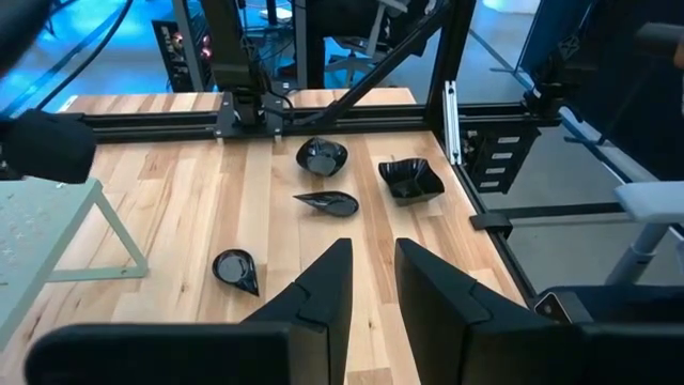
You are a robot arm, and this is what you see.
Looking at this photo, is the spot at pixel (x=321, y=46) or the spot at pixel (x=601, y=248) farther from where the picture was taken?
The spot at pixel (x=321, y=46).

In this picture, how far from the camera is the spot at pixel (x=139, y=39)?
318.4 cm.

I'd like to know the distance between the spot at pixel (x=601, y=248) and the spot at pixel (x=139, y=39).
388.1 cm.

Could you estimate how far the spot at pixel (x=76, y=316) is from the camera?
39.5 cm.

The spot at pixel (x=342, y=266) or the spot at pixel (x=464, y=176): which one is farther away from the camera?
The spot at pixel (x=464, y=176).

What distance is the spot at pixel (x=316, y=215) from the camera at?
52.6 cm.

